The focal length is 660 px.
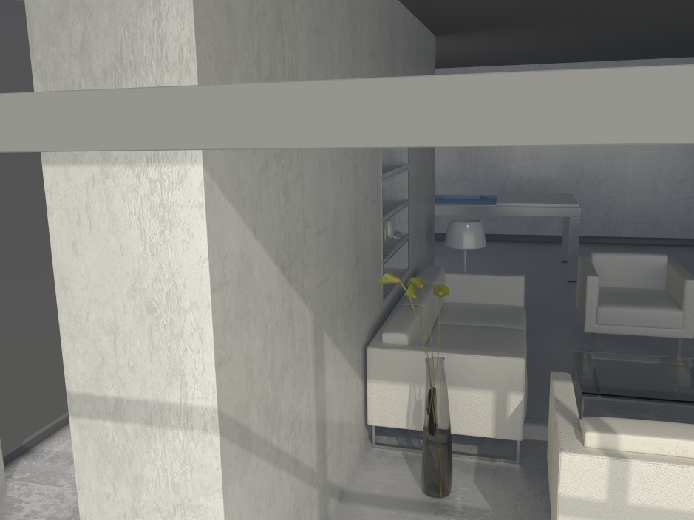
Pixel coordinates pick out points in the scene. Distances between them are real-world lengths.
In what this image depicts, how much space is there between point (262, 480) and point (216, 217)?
0.92 meters

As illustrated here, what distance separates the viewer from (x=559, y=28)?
5.56 meters

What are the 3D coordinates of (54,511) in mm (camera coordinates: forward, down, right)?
(3041, 1169, -1360)

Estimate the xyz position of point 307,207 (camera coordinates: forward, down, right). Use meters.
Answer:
(2.50, -0.20, -0.15)

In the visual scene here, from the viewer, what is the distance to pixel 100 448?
1925mm

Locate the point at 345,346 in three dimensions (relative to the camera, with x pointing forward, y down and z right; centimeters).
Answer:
(312, 41, -1)

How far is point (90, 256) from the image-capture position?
70.9 inches

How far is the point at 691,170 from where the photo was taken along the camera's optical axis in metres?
8.81

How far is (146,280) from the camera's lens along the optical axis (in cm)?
177

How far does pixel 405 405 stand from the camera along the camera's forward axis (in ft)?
11.3

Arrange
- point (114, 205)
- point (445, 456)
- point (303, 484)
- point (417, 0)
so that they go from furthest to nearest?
1. point (417, 0)
2. point (445, 456)
3. point (303, 484)
4. point (114, 205)

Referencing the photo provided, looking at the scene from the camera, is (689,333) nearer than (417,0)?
No

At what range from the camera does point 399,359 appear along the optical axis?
3.40 meters

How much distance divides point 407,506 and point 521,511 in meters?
0.51

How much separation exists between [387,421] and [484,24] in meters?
3.38

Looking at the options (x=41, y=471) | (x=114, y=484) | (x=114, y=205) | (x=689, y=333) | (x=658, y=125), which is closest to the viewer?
(x=658, y=125)

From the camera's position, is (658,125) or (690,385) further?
(690,385)

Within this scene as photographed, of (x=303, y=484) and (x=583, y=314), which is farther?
(x=583, y=314)

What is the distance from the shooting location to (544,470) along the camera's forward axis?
3.33 metres

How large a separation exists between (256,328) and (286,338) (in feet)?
0.93

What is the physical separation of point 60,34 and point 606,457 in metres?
2.16

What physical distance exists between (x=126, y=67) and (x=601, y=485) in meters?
2.03

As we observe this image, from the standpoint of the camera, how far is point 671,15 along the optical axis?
5024 millimetres
